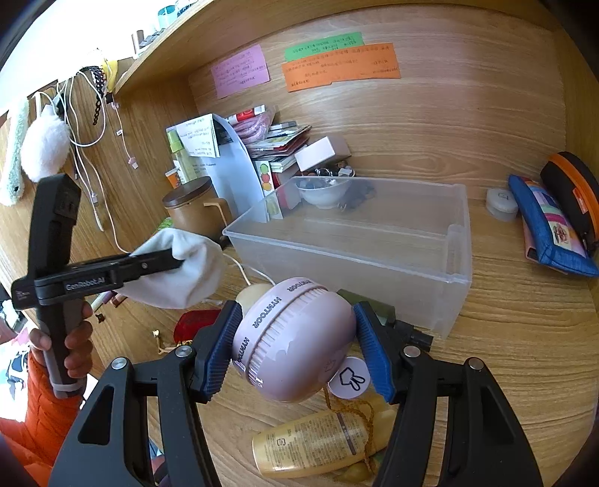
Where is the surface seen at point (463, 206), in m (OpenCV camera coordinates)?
(0.171, -0.043, 0.189)

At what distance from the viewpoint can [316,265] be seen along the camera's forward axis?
21.2 cm

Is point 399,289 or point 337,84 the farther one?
point 337,84

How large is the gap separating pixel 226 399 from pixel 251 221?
0.712 ft

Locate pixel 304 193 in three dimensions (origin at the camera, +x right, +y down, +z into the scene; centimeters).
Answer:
(1.3, -9.2, 37.3)

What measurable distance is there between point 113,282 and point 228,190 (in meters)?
0.326

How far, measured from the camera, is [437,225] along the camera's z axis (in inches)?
10.65

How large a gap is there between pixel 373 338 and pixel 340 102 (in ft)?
1.294

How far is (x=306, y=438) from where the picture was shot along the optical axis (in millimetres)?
115

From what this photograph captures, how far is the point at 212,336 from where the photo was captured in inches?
3.27

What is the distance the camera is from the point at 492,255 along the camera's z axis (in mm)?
219

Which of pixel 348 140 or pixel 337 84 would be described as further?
pixel 348 140

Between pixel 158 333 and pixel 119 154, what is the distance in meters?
0.360

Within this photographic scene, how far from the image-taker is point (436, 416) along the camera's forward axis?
118 millimetres

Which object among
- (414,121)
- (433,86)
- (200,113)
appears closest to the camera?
(433,86)

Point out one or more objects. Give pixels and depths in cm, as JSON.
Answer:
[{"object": "bin", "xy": [374, 247], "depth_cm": 29.3}, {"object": "round pink case", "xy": [292, 337], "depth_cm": 8.2}]

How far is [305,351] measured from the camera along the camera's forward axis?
8.1 centimetres

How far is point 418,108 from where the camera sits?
0.285m
